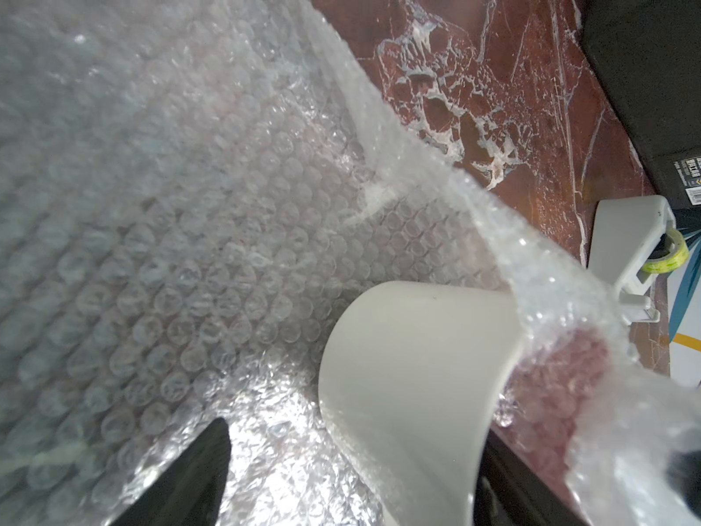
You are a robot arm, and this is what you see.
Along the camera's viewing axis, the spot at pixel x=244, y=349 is 119mm out.
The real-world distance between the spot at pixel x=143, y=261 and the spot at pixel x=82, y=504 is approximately 74mm.
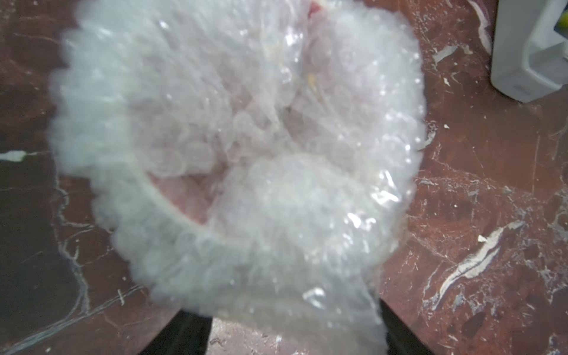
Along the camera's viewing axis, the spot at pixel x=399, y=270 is 162mm out.
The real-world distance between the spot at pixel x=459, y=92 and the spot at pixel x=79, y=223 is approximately 317mm.
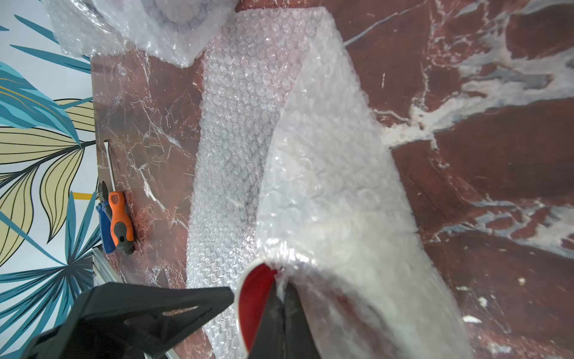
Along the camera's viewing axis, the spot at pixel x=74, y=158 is 466mm out.
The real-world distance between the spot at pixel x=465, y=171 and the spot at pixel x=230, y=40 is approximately 206mm.
